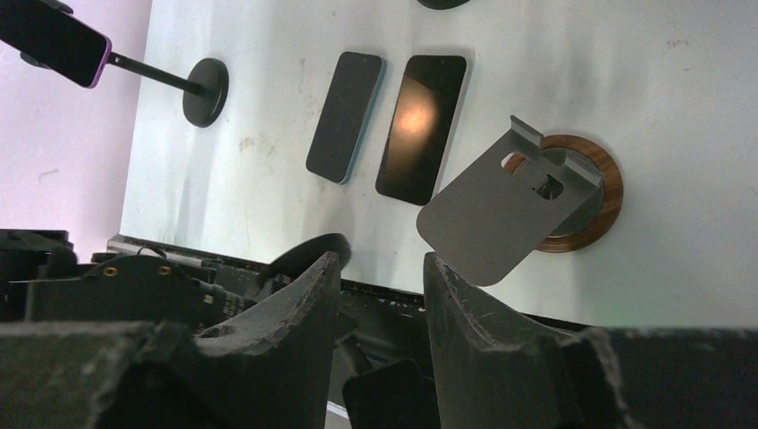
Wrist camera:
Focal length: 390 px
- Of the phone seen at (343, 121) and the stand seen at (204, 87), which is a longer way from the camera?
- the stand
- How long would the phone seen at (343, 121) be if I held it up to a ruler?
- 14.5 cm
